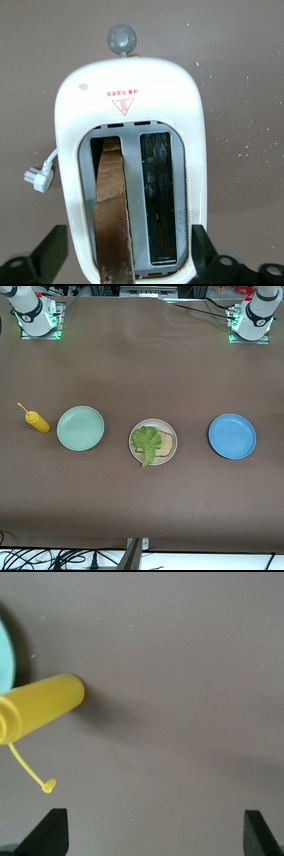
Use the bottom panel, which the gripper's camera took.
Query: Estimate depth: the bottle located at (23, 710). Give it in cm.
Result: It's 30.5 centimetres away.
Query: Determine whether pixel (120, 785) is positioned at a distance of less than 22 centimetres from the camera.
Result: nope
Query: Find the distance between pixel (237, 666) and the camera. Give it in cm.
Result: I'd say 36.1 centimetres.
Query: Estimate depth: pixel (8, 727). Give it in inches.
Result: Somewhere near 11.4 inches.
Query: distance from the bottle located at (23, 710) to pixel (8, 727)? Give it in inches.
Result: roughly 0.9 inches
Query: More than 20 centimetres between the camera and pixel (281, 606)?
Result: yep
